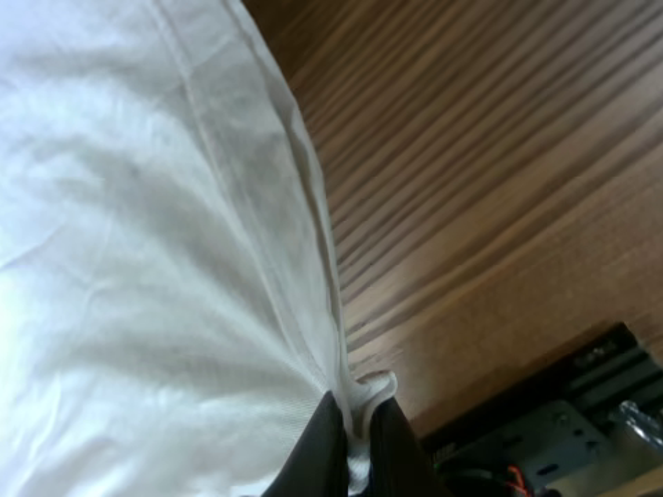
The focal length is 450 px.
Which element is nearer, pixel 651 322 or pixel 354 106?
pixel 354 106

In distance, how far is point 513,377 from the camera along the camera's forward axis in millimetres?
283

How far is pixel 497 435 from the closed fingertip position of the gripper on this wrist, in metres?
0.217

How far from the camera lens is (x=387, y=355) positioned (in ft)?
0.929

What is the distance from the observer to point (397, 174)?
22.1 cm

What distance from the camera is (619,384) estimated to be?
25.8cm

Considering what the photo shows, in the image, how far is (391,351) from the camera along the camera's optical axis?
282mm

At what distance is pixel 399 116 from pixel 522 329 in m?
0.149

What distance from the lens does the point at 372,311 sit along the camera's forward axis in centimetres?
26.7

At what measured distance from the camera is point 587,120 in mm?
197

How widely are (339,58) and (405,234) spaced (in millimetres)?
93

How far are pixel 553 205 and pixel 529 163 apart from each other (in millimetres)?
27

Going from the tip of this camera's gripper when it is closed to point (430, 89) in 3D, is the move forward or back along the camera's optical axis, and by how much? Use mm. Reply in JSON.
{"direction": "forward", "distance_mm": 104}

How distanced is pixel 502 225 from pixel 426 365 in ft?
0.351

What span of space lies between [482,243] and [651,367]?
0.134 metres

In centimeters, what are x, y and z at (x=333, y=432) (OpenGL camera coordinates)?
(0.0, -3.0, -7.2)

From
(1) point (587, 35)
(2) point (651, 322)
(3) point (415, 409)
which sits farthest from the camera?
(3) point (415, 409)

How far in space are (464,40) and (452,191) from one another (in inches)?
2.75

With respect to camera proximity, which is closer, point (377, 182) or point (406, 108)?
point (406, 108)

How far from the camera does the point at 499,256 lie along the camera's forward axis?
0.238m

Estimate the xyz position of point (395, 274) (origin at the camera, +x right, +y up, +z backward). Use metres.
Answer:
(0.037, -0.014, -0.251)

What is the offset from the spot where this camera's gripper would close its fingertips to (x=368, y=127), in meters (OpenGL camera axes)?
(0.010, 0.092, -0.116)

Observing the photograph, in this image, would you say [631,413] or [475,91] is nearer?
[475,91]

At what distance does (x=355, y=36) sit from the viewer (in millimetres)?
191

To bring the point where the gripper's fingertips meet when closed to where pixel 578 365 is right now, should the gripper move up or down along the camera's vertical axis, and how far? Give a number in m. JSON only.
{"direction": "down", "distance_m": 0.037}

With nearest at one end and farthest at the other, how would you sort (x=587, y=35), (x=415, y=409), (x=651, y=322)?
(x=587, y=35) < (x=651, y=322) < (x=415, y=409)

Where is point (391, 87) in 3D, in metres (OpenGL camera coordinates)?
(0.027, 0.073, -0.201)
